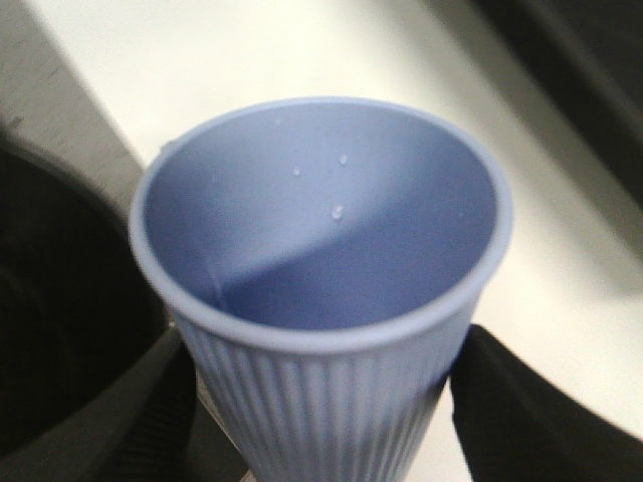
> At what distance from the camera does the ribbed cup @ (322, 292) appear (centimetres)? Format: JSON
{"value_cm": 17.7}
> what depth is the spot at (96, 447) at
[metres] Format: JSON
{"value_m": 0.075}
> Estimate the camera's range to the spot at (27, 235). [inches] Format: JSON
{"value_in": 9.8}
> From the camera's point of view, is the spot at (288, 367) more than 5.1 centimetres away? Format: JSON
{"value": true}
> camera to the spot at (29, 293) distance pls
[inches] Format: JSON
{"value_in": 10.2}
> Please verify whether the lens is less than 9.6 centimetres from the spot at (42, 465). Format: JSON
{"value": true}
